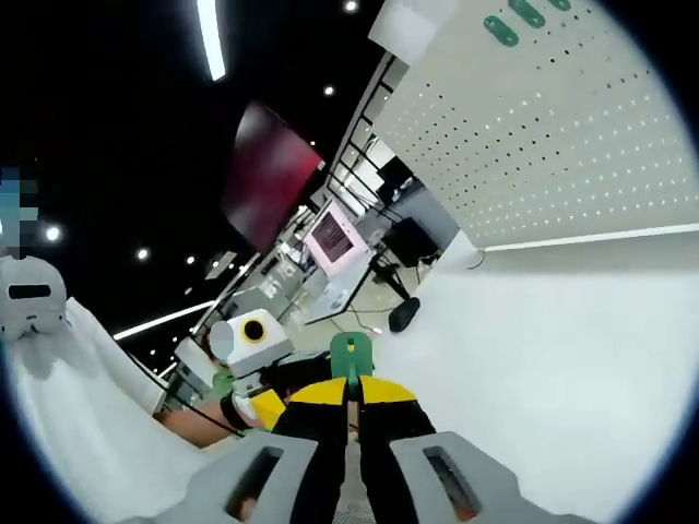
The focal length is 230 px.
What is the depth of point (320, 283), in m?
4.163
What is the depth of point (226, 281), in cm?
557.1
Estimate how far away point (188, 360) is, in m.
4.682
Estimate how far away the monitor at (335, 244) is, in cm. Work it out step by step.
Real span ≈ 22.0 cm
Opposite edges: (316, 218), (349, 263)
Span in pixels = √((349 − 316)² + (263 − 218)²) = 56 px
Distance = focal length × real span ÷ span in pixels = 230 × 22.0 ÷ 56 = 90.4 cm
